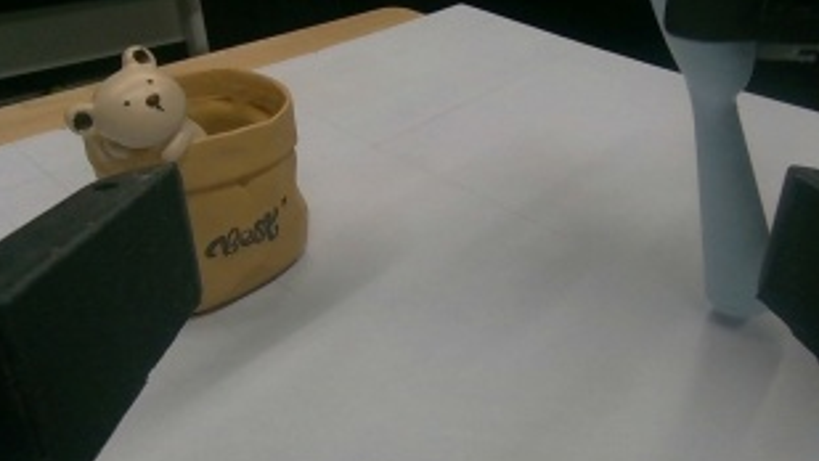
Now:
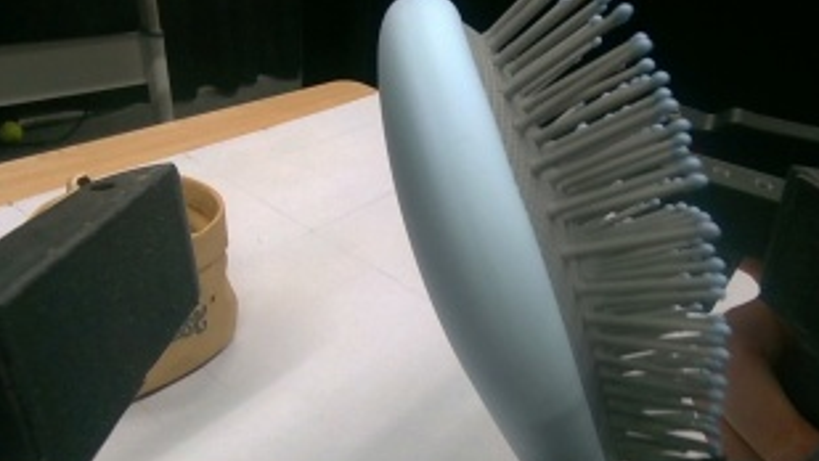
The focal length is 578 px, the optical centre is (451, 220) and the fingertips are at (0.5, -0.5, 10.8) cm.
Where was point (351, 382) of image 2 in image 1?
[437, 294]
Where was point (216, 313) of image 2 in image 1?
[287, 218]
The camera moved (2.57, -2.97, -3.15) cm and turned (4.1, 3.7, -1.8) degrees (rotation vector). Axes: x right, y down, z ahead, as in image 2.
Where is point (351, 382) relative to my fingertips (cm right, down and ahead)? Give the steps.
Match in image 1: (437, 294)
Lens distortion: small
Corrected for the turn = (437, 294) rotated by (-4.1, -3.7, 1.8) degrees = (396, 336)
Disparity in y = 336 - 382 = -46 px
Pixels from centre = 336 - 220 = 116 px
Depth = (focal length * move down - pixels from centre * move ahead) / disparity = (578 * (-2.97) - 116 * (-3.15)) / (-46) = (-1716.66 - (-365.4)) / (-46) = -1351.26 / (-46) = 29.4 cm
Right of the camera = (x - centre x) * depth / focal length = (351 - 451) * 29.4 / 578 = -5.1 cm
Down from the camera = (y - centre y) * depth / focal length = (382 - 220) * 29.4 / 578 = 8.2 cm
From the fingertips = (right, down, depth) - fingertips = (-5.1, 8.2, 29.4) - (0.5, -0.5, 10.8) = (-5.6, 8.7, 18.6) cm
Between the fingers? no
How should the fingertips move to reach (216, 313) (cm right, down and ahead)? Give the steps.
Match in image 1: (287, 218)
Lens distortion: small
Corrected for the turn = (287, 218) rotated by (-4.1, -3.7, 1.8) degrees = (245, 254)
Disparity in y = 254 - 313 = -59 px
Pixels from centre = 254 - 220 = 34 px
Depth = (focal length * move down - pixels from centre * move ahead) / disparity = (578 * (-2.97) - 34 * (-3.15)) / (-59) = (-1716.66 - (-107.1)) / (-59) = -1609.56 / (-59) = 27.3 cm
Right of the camera = (x - centre x) * depth / focal length = (216 - 451) * 27.3 / 578 = -11.1 cm
Down from the camera = (y - centre y) * depth / focal length = (313 - 220) * 27.3 / 578 = 4.4 cm
From the fingertips = (right, down, depth) - fingertips = (-11.1, 4.4, 27.3) - (0.5, -0.5, 10.8) = (-11.6, 4.9, 16.5) cm
Between the fingers? no
